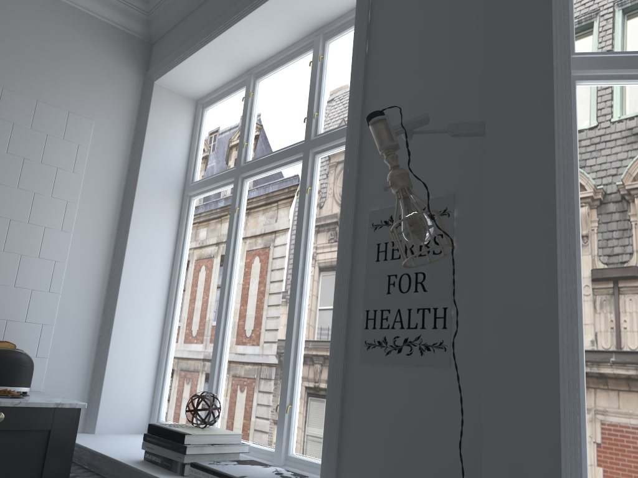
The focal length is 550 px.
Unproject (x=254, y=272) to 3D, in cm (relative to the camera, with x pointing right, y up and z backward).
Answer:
(-32, -16, -272)

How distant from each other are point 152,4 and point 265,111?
105 centimetres

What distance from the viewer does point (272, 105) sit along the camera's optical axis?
9.65 feet

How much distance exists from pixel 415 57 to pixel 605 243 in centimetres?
80

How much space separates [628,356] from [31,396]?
2383 mm

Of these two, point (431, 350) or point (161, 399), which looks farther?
point (161, 399)

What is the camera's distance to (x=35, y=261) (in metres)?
2.86

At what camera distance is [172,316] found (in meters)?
3.19

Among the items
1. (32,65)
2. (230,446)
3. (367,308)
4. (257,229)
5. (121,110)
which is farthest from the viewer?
(121,110)

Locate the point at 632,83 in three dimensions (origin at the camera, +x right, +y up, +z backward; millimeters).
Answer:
(987, 489, -1739)

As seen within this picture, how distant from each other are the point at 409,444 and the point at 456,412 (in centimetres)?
17

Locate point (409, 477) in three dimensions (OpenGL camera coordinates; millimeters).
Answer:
(228, -604, -1401)

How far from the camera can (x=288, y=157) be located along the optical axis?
2.66 meters

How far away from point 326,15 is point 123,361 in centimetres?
209

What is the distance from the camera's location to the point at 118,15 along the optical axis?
10.8 ft

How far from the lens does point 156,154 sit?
10.8 feet

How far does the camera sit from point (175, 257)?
3.30 meters

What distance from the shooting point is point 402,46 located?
5.81ft

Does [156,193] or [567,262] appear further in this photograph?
[156,193]

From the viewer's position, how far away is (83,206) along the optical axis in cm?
306

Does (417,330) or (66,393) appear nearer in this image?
(417,330)

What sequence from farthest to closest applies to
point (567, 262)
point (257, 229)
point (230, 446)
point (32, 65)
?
point (32, 65), point (257, 229), point (230, 446), point (567, 262)

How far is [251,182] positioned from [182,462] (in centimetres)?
144
